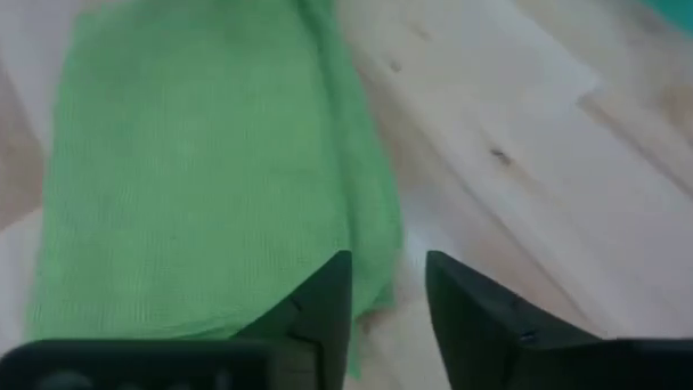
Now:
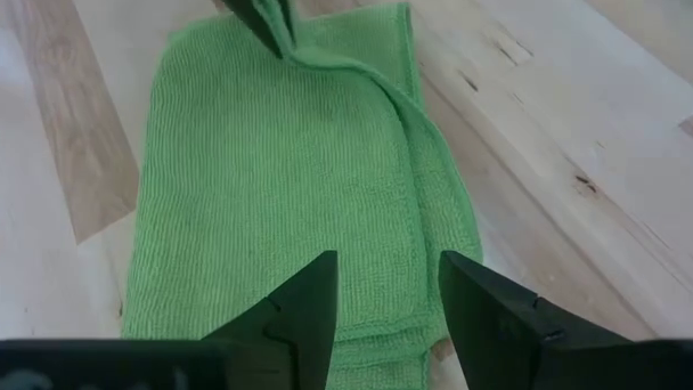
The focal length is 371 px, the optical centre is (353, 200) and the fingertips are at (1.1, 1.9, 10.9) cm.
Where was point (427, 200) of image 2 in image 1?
[353, 178]
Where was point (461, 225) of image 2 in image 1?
[383, 200]
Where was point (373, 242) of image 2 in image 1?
[299, 223]
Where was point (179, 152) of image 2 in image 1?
[92, 141]
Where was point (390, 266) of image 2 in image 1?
[316, 244]
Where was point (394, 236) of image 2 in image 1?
[320, 217]
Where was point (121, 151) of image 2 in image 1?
[27, 143]
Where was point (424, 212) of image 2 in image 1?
[349, 192]
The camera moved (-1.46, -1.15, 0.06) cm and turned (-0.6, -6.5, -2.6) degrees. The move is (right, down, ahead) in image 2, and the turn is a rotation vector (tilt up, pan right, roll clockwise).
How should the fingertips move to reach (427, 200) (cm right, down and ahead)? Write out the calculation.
Same point in image 1: (353, 178)
Lens distortion: small
Without the rotation = (353, 178) rotated by (0.6, 6.5, 2.6) degrees = (396, 175)
Disparity in x = 396 - 427 = -31 px
Pixels from centre = 396 - 353 = 43 px
Depth = (focal length · move right - pixels from centre · move ahead) / disparity = (371 · (-1.46) - 43 · 0.06) / (-31) = (-541.66 - 2.58) / (-31) = -544.24 / (-31) = 17.6 cm
Right of the camera = (x - centre x) · depth / focal length = (427 - 353) · 17.6 / 371 = 3.5 cm
Down from the camera = (y - centre y) · depth / focal length = (200 - 200) · 17.6 / 371 = 0.0 cm
Offset = (right, down, depth) - fingertips = (3.5, 0.0, 17.6) - (1.1, 1.9, 10.9) = (2.4, -1.9, 6.7) cm
Between the fingers? no
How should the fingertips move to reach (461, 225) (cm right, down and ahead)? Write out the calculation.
Same point in image 1: (383, 200)
Lens distortion: small
Without the rotation = (383, 200) rotated by (0.6, 6.5, 2.6) degrees = (426, 198)
Disparity in x = 426 - 461 = -35 px
Pixels from centre = 426 - 353 = 73 px
Depth = (focal length · move right - pixels from centre · move ahead) / disparity = (371 · (-1.46) - 73 · 0.06) / (-35) = (-541.66 - 4.38) / (-35) = -546.04 / (-35) = 15.6 cm
Right of the camera = (x - centre x) · depth / focal length = (461 - 353) · 15.6 / 371 = 4.5 cm
Down from the camera = (y - centre y) · depth / focal length = (225 - 200) · 15.6 / 371 = 1.1 cm
Offset = (right, down, depth) - fingertips = (4.5, 1.1, 15.6) - (1.1, 1.9, 10.9) = (3.4, -0.8, 4.7) cm
Between the fingers? no
